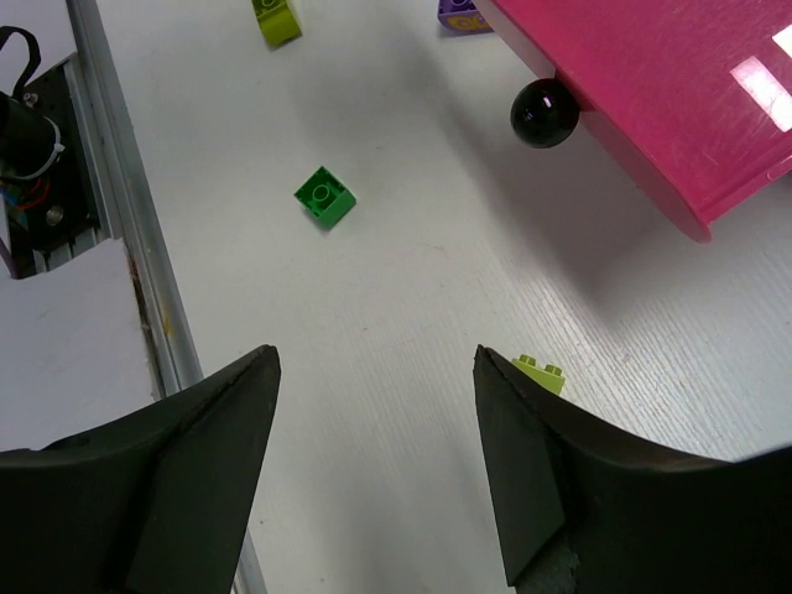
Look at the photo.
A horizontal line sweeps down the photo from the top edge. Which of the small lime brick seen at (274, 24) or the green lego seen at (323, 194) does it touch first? the small lime brick
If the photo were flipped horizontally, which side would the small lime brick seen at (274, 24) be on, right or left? right
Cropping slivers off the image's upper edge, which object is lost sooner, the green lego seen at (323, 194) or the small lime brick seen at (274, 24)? the small lime brick
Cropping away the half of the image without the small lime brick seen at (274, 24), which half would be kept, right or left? left
